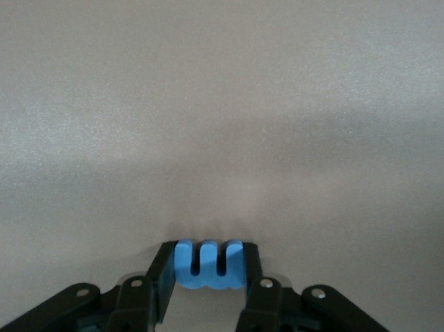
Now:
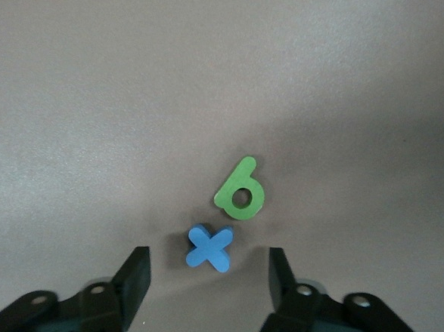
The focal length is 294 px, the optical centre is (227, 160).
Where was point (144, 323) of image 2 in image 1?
out of view
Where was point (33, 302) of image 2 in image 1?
on the gripper
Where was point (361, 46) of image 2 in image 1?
[436, 250]
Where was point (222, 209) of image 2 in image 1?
out of view
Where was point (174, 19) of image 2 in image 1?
[254, 186]
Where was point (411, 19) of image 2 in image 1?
out of view
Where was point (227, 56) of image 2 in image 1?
[300, 234]
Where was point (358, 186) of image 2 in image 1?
out of view
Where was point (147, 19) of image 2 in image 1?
[225, 180]
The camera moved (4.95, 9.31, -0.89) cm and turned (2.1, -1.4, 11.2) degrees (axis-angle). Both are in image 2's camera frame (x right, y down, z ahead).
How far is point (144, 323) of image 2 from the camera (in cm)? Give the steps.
In image 1: out of view, so can't triangulate
Depth ≈ 17.0 cm
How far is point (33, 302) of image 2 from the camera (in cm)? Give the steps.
In image 1: it moves with the camera, so can't triangulate
Depth ≈ 10.2 cm
